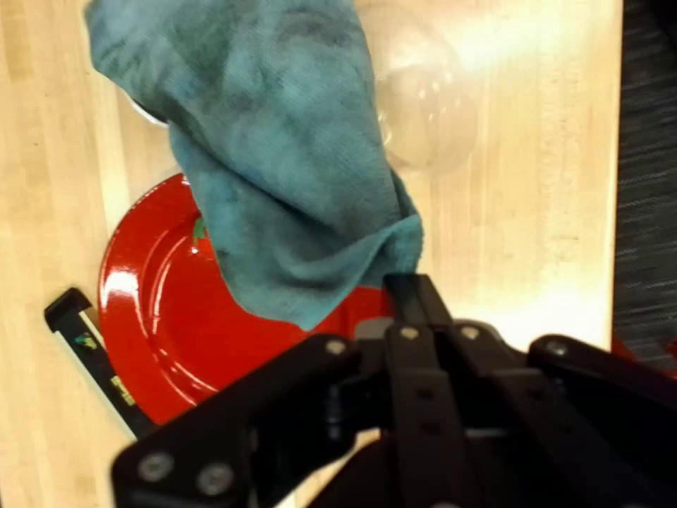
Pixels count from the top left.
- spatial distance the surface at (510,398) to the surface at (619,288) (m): 1.509
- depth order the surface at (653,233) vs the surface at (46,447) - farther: surface at (653,233)
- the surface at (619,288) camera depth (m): 1.420
